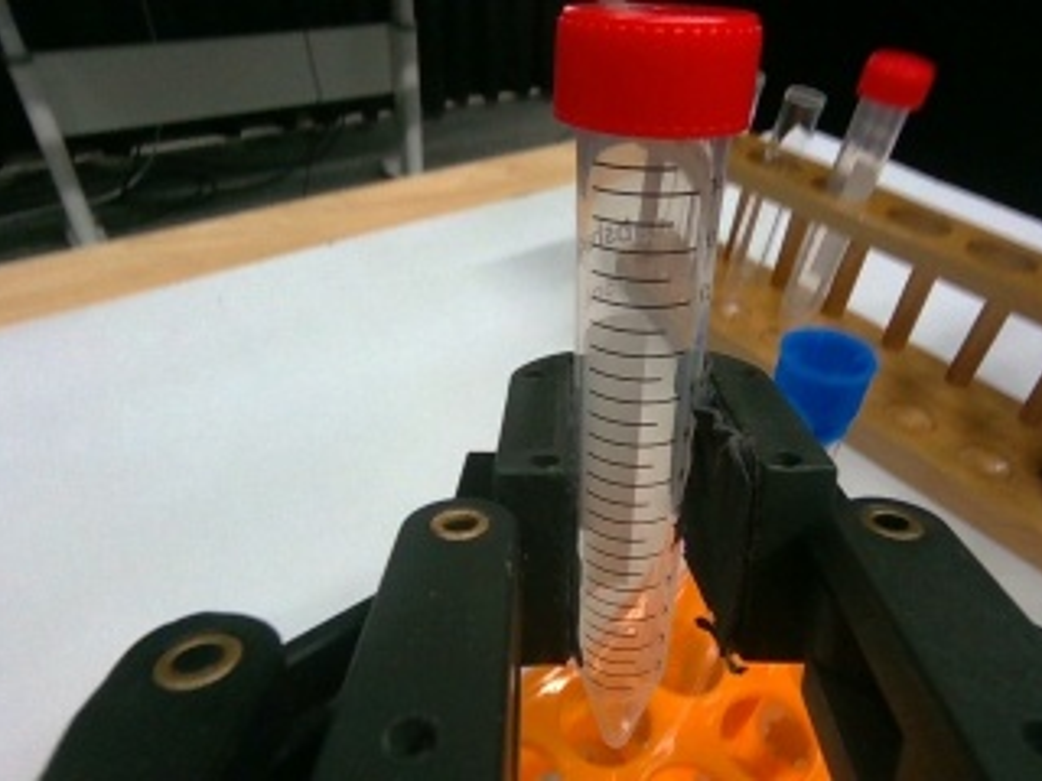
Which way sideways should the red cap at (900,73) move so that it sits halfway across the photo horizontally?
left
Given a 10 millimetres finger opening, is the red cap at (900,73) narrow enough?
no
